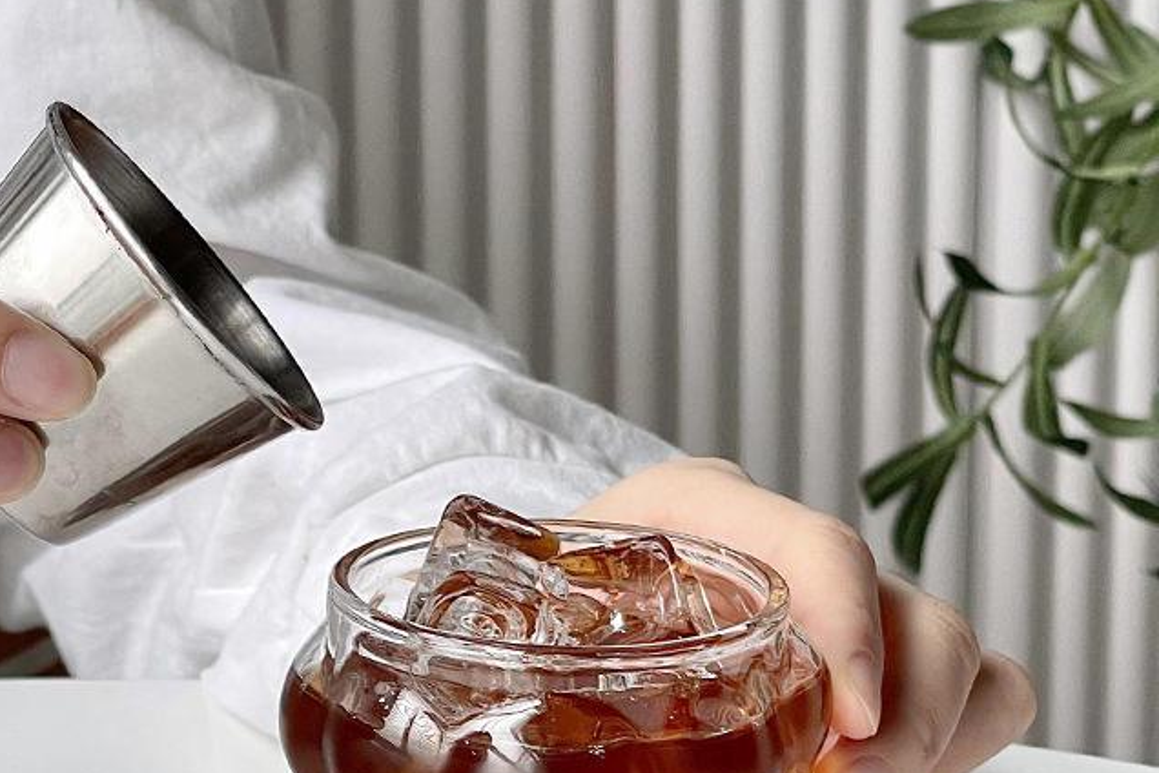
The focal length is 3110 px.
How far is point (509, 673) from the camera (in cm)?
39.4
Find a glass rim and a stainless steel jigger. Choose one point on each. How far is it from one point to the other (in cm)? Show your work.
Glass rim: pixel (573, 655), depth ≈ 39.1 cm
Stainless steel jigger: pixel (128, 327), depth ≈ 41.7 cm
Offset in the image plane ≈ 7.3 cm
Depth offset = 41.7 - 39.1 = 2.6 cm
Straight-line distance = sqrt(offset in the image plane^2 + depth offset^2) = sqrt(7.3^2 + 2.6^2) = 7.7 cm
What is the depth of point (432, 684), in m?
0.400
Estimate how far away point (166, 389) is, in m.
0.423
